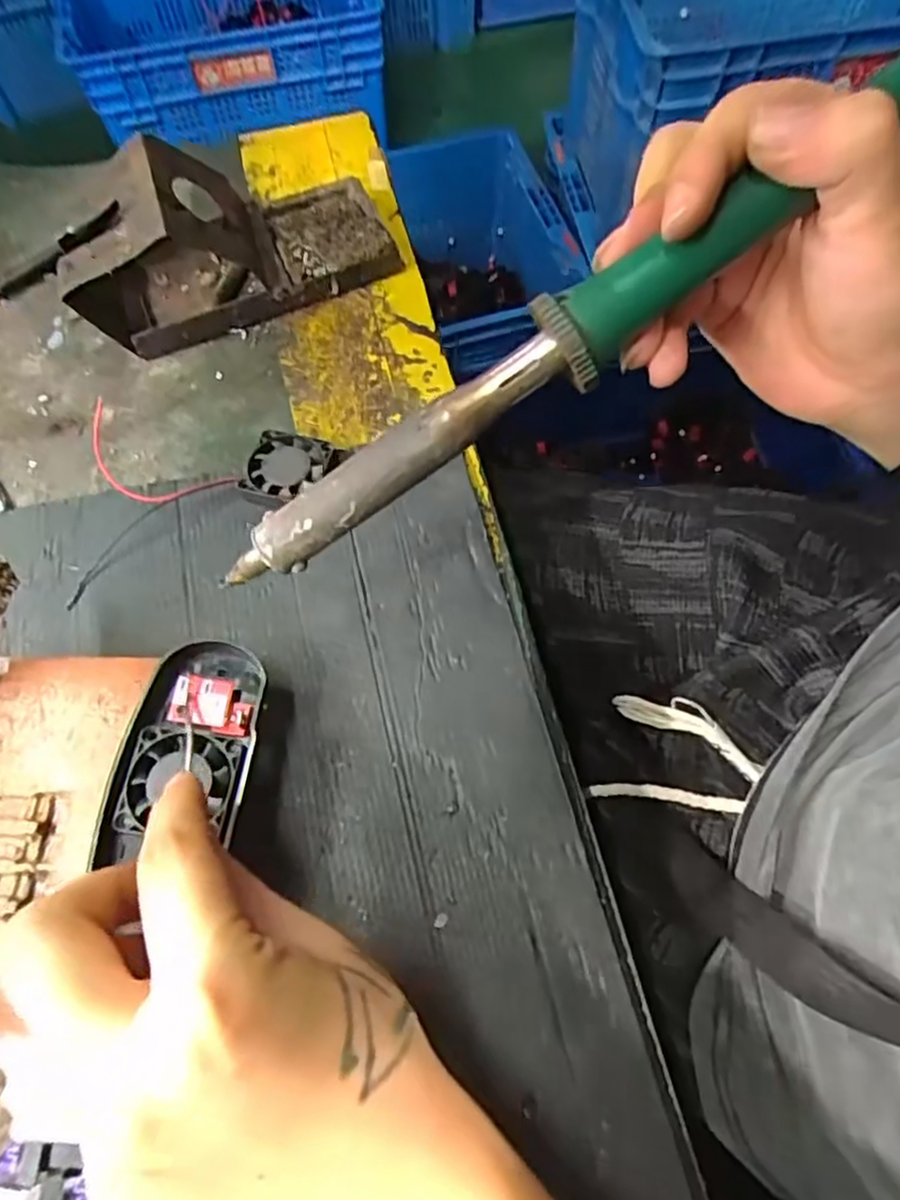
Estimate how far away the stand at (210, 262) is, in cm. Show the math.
Edges: (60, 296), (364, 188)
True span ≈ 17.8 cm
Apparent span = √((364 - 60)² + (296 - 188)²) = 323 px
Focal length ≈ 700 px
Distance = focal length × true span / apparent span = 700 × 17.8 / 323 = 38.6 cm
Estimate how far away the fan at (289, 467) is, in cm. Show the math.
Edges: (247, 461), (340, 461)
True span ≈ 4.8 cm
Apparent span = 340 - 247 = 93 px
Distance = focal length × true span / apparent span = 700 × 4.8 / 93 = 36.1 cm
